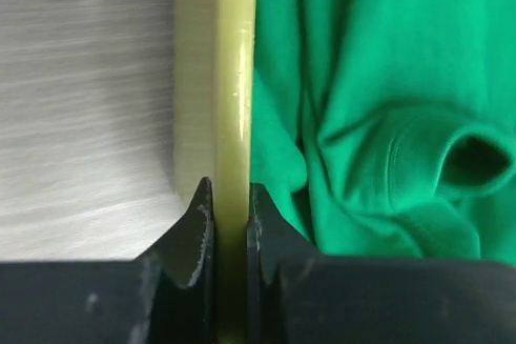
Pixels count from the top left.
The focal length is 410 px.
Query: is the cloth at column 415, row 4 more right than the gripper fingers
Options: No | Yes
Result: Yes
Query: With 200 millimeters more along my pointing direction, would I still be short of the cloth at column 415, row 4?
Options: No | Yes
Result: No
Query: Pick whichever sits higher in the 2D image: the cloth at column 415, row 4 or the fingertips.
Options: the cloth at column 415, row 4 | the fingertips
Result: the cloth at column 415, row 4
